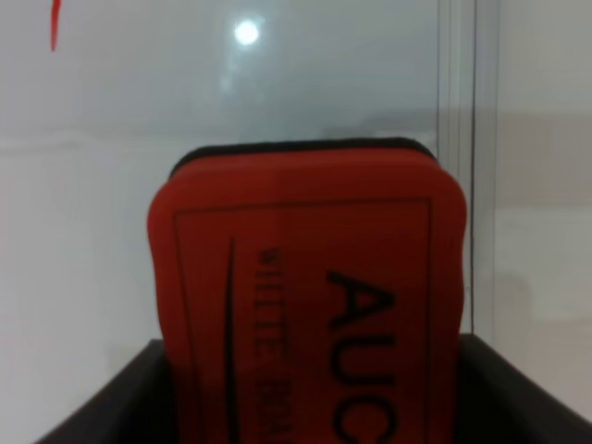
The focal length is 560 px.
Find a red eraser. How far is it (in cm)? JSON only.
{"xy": [305, 296], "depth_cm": 9.0}
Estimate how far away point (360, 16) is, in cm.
17.8
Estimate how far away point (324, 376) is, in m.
0.094
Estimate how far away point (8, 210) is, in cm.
18.9
